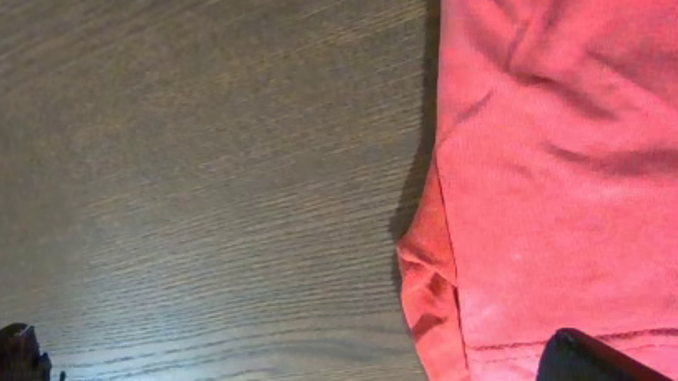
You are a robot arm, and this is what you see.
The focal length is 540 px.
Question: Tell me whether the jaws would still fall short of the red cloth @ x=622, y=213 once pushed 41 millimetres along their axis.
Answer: yes

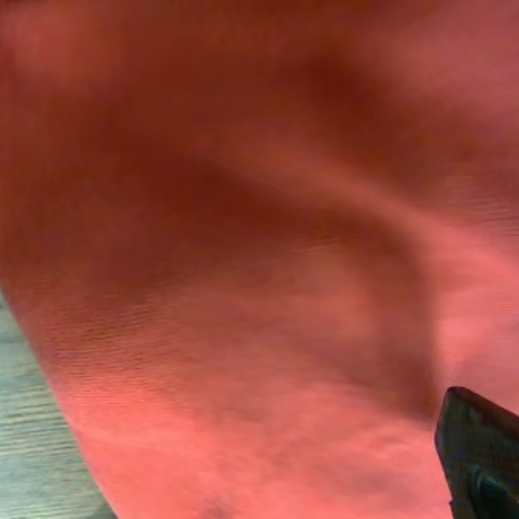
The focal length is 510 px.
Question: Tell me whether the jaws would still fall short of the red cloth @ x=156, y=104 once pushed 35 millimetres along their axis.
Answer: no

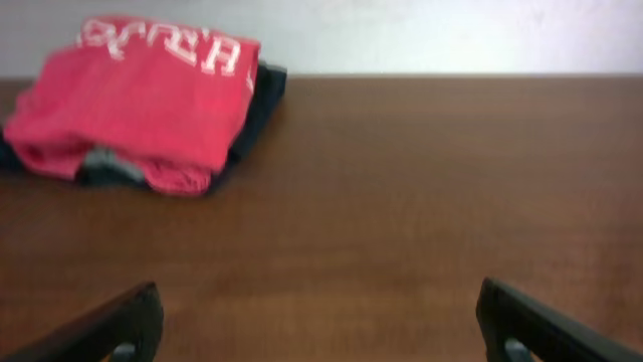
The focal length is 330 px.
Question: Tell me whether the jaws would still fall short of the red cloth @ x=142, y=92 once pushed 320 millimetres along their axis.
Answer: no

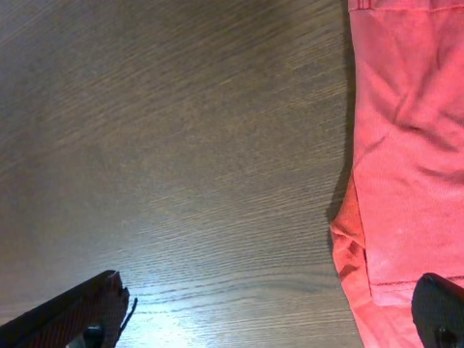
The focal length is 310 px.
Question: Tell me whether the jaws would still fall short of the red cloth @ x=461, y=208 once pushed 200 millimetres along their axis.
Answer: no

